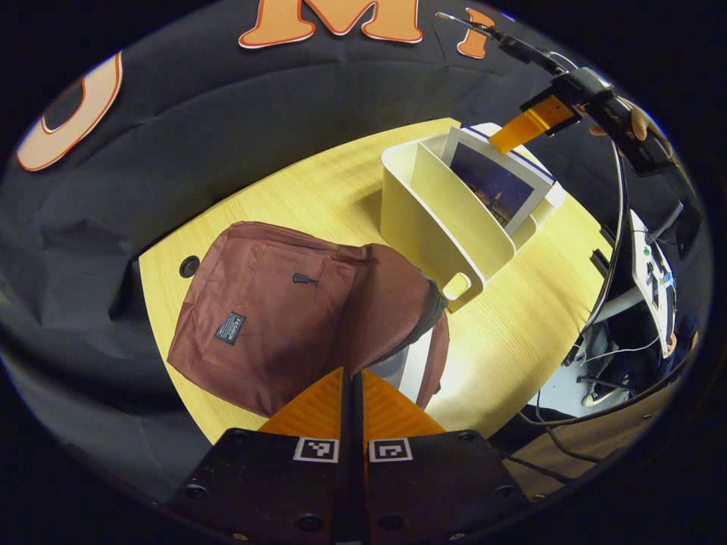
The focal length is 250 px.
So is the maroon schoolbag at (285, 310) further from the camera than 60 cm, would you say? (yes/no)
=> no
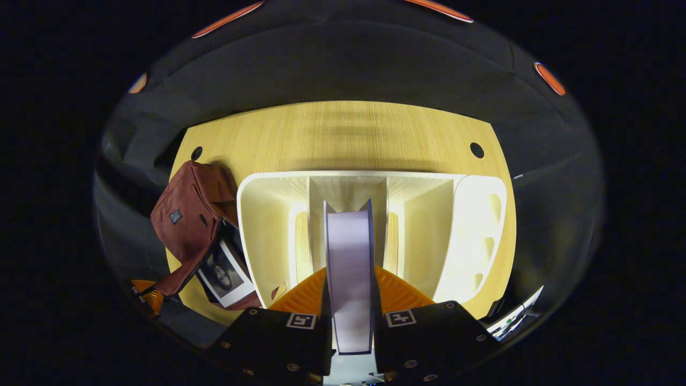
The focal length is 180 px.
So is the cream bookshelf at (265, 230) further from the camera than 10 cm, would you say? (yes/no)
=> yes
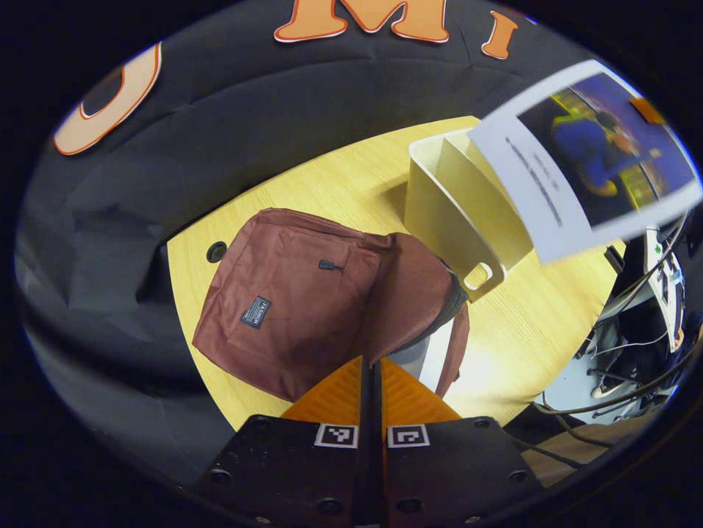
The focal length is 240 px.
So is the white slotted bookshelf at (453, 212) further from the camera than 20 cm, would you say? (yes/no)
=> yes
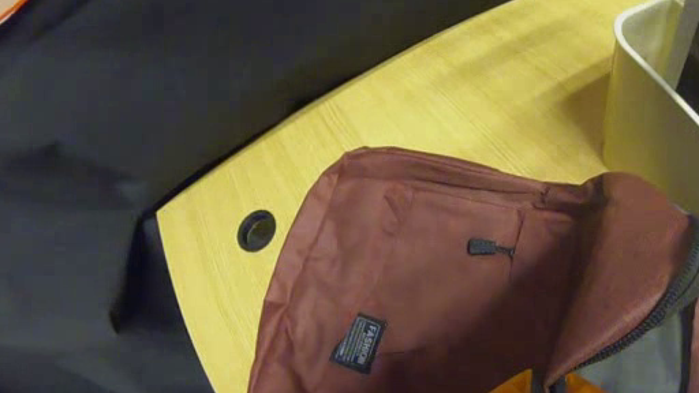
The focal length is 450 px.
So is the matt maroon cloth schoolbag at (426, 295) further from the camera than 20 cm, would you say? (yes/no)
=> yes
